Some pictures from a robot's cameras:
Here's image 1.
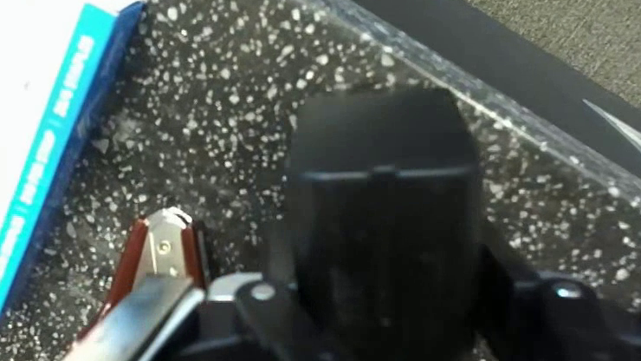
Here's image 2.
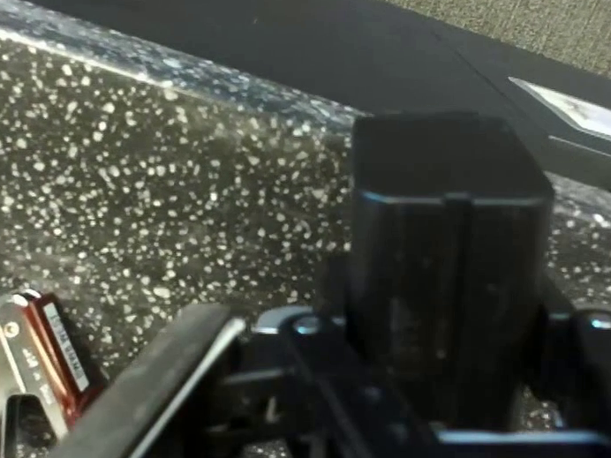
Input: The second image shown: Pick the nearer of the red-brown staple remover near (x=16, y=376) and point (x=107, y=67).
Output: Point (x=107, y=67)
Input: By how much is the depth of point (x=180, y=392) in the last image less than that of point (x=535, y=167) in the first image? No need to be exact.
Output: 7 centimeters
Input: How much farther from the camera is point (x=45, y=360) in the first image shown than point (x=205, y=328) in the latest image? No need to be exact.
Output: 10 centimeters
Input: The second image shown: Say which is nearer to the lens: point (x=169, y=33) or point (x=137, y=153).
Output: Point (x=137, y=153)
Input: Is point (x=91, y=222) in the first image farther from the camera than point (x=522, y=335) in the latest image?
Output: Yes
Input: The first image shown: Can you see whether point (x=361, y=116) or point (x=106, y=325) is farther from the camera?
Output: Point (x=361, y=116)
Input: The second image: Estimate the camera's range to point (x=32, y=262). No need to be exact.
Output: 20 centimeters
